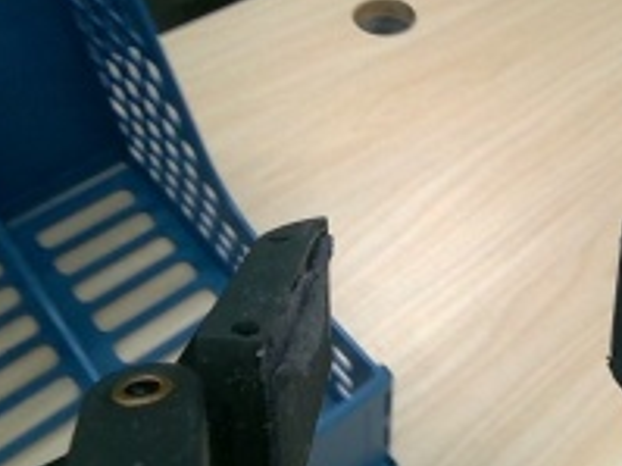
- the depth at point column 595, row 242?
- Around 38.8 cm
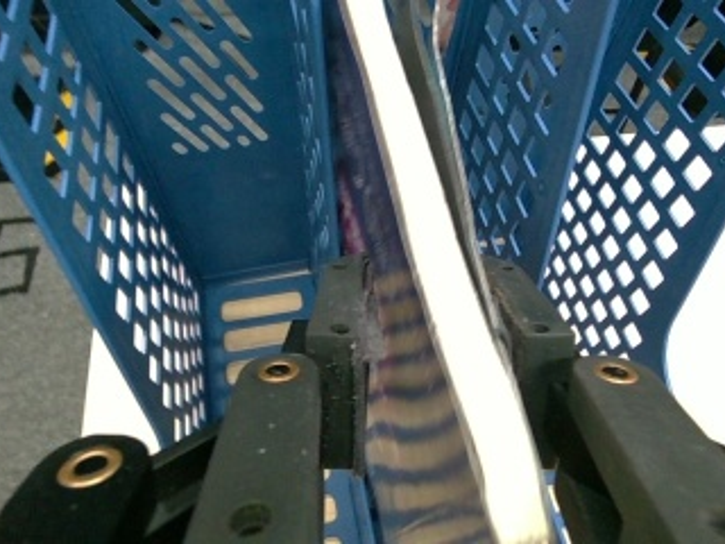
- the depth at point column 236, row 252?
- Around 34.3 cm
